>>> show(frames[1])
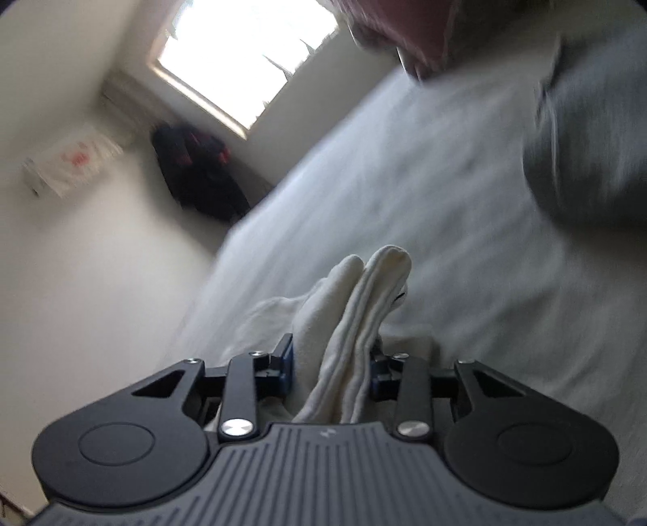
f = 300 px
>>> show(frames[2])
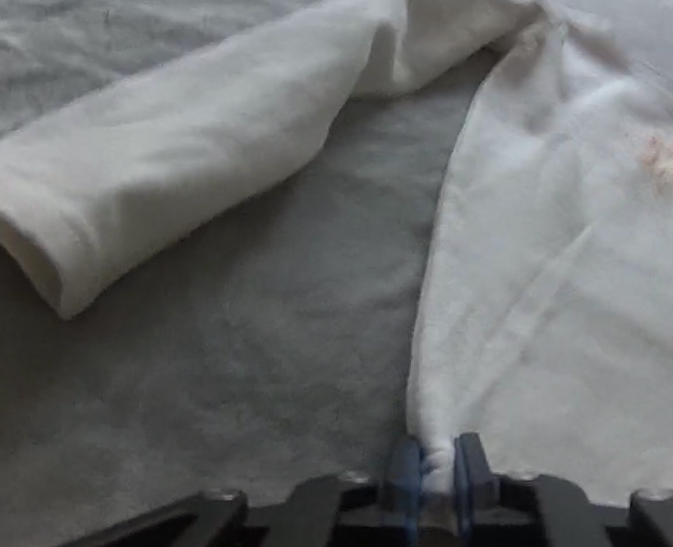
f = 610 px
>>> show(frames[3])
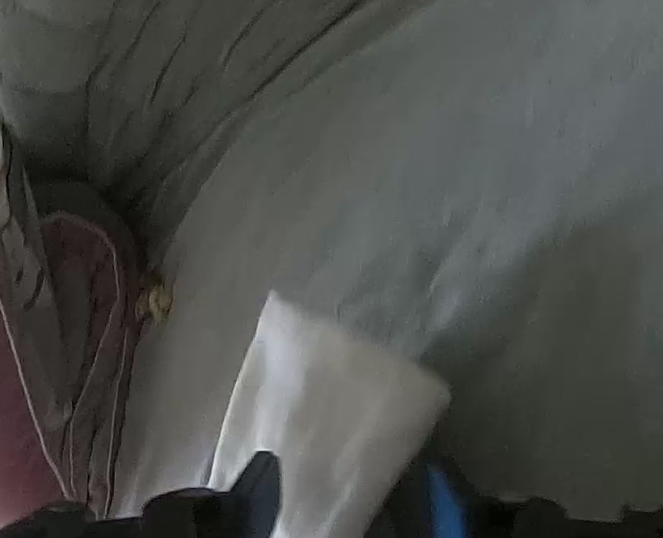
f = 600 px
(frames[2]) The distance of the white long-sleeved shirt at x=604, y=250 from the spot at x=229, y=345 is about 0.6 ft.
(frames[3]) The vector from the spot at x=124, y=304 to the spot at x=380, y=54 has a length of 1.7 ft.
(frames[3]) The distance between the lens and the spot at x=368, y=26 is 1.0 ft.
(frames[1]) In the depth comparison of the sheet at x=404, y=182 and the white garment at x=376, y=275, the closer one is the white garment.
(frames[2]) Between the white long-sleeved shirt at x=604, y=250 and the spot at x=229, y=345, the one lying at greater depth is the white long-sleeved shirt at x=604, y=250.
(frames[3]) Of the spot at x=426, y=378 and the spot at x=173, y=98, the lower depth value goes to the spot at x=426, y=378.
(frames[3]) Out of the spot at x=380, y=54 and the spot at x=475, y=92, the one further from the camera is the spot at x=380, y=54.
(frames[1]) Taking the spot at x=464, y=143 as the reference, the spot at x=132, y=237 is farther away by 5.3 ft.
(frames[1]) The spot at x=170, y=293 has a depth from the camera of 6.5 ft.
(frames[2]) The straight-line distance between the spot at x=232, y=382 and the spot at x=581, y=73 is 1.1 ft.
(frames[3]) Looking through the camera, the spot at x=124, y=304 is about 2.3 ft away.
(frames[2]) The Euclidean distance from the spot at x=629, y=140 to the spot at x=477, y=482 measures 1.0 ft.
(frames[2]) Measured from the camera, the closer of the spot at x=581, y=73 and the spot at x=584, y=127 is the spot at x=584, y=127.
